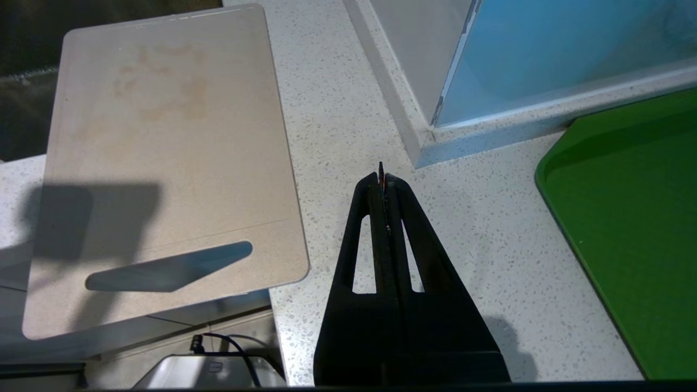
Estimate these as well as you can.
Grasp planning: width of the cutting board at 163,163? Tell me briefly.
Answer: Best guess: 0.244 m.
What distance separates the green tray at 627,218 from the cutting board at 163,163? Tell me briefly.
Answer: My estimate is 0.471 m.
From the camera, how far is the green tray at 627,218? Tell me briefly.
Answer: Maybe 0.342 m.
